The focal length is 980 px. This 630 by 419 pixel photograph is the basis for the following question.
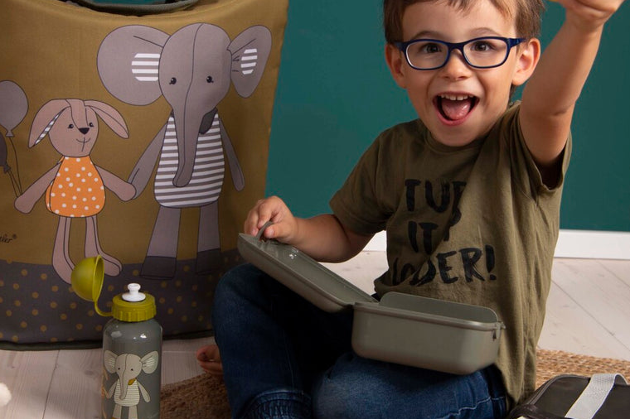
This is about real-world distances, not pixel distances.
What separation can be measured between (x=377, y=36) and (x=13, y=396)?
93 cm

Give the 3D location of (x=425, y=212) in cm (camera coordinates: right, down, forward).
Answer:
(13, 0, 115)

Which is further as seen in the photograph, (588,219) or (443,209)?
(588,219)

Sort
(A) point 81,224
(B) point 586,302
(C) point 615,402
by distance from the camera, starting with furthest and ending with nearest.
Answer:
(B) point 586,302 → (A) point 81,224 → (C) point 615,402

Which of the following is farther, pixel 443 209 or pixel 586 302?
pixel 586 302

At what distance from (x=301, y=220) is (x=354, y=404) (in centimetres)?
28

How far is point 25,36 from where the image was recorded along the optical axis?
4.04ft

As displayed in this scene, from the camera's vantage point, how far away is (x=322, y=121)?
1.81m

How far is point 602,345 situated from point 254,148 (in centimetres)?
61

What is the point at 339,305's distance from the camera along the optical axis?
1.03 metres

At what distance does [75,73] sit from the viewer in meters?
1.25

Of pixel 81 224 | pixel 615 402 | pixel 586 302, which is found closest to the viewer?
pixel 615 402

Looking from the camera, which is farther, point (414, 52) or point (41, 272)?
point (41, 272)

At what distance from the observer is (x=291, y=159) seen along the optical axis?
1.82 meters

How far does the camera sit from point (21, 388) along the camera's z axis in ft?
3.99

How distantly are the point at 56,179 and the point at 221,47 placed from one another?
0.92 ft

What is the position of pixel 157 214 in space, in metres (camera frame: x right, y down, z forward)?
(-0.21, 0.01, 1.33)

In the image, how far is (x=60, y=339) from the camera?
1344 millimetres

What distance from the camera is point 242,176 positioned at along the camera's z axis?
4.63 ft

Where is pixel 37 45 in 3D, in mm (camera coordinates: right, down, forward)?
(-350, -207, 1236)

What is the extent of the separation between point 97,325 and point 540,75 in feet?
2.34

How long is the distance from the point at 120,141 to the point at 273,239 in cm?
28

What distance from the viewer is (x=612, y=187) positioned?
1.92 meters
